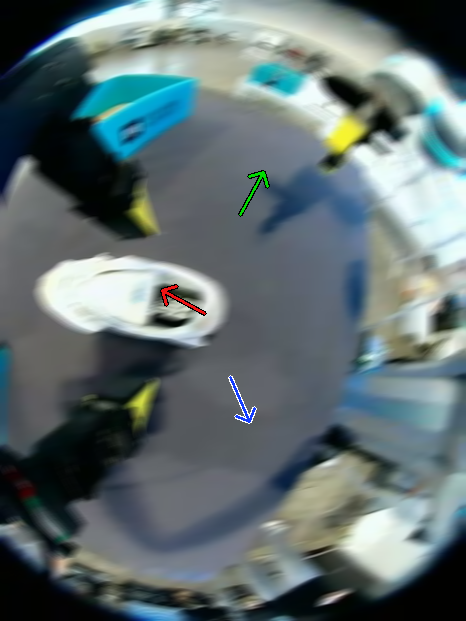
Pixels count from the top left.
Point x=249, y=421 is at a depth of 310 mm.
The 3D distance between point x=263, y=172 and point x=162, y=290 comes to 373 mm.
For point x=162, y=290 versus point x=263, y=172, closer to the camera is point x=162, y=290.
